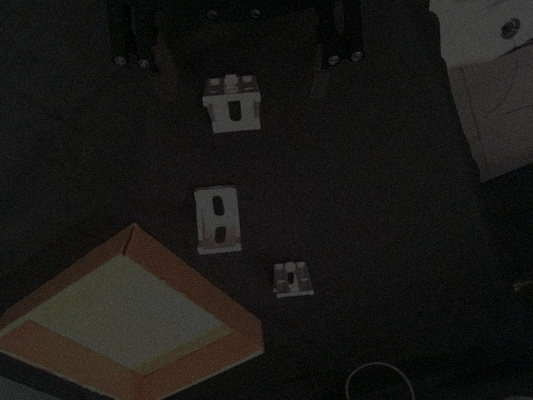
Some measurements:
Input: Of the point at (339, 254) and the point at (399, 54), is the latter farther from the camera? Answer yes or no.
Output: no
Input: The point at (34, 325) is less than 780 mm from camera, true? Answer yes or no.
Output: yes
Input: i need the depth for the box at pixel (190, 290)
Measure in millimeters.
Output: 313
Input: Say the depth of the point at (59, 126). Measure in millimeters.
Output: 242
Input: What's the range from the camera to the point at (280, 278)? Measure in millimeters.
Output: 324
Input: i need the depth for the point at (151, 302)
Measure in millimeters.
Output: 359
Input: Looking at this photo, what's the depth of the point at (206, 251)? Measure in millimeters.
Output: 268
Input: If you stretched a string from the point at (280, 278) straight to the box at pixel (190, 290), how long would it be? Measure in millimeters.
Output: 87
